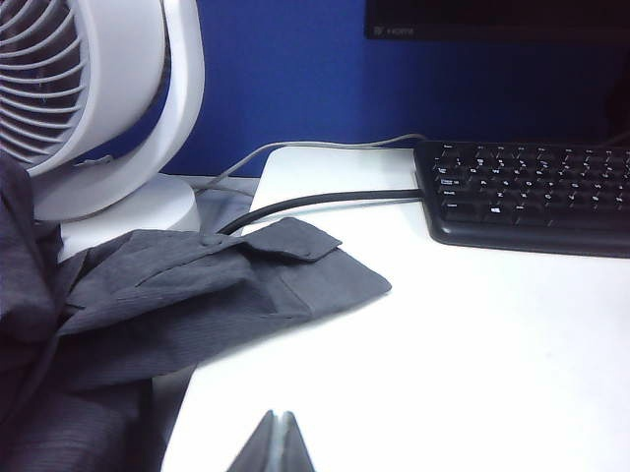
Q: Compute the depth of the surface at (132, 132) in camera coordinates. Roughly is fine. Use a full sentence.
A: The surface at (132, 132) has a depth from the camera of 53 cm.
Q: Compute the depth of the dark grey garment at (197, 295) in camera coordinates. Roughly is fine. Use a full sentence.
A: The dark grey garment at (197, 295) has a depth from the camera of 22 cm.
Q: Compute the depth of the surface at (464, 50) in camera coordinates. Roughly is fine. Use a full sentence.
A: The surface at (464, 50) has a depth from the camera of 47 cm.
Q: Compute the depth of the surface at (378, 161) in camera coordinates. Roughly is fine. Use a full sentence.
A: The surface at (378, 161) has a depth from the camera of 48 cm.
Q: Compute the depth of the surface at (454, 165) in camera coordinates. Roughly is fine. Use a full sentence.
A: The surface at (454, 165) has a depth from the camera of 39 cm.
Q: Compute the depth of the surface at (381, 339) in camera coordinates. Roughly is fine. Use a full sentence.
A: The surface at (381, 339) has a depth from the camera of 25 cm.
